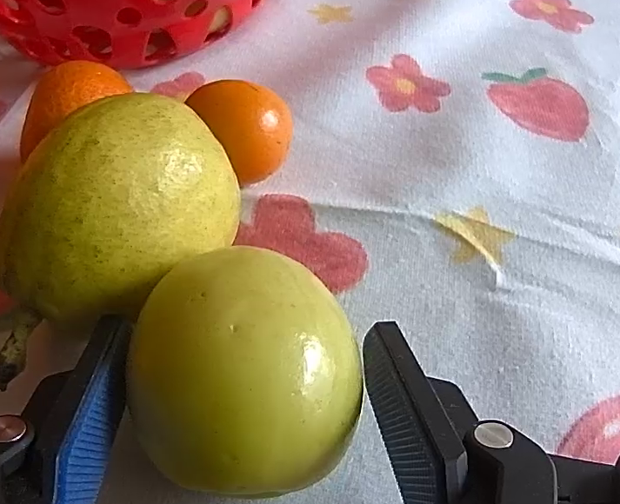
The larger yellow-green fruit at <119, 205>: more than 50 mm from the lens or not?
yes

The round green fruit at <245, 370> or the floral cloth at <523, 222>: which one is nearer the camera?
the round green fruit

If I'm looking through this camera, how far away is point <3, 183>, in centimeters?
about 17.6 cm

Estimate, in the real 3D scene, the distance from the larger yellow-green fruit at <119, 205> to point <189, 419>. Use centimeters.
about 4.8 cm

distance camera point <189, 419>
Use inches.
about 3.6 in

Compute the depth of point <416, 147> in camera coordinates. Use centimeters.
about 19.0 cm

